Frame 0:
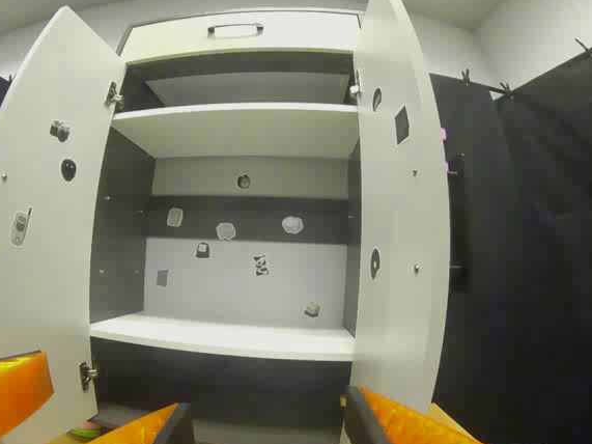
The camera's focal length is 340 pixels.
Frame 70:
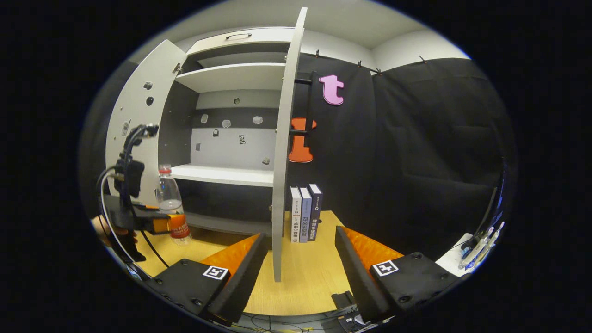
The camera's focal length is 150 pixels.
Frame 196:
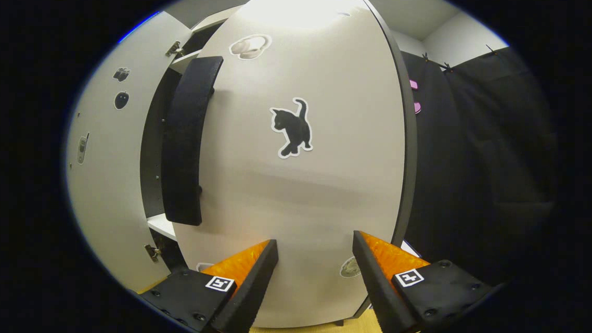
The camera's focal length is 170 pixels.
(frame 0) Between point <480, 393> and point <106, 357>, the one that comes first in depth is point <106, 357>.
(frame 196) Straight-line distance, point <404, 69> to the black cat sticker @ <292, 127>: one hundred eighty-five millimetres.
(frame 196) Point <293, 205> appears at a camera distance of one hundred forty-four millimetres.
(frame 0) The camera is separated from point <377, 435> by ninety-three millimetres.
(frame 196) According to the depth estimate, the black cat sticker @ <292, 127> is one hundred forty-one millimetres from the camera.
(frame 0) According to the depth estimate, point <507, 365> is eight hundred seventy-nine millimetres from the camera.
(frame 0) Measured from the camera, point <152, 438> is ninety millimetres away.
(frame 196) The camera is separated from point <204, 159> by one hundred thirty millimetres.
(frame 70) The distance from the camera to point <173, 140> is four hundred sixty-nine millimetres.
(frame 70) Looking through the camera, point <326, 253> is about five hundred forty-one millimetres away.
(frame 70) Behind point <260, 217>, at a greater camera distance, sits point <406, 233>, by one hundred twenty-five millimetres.
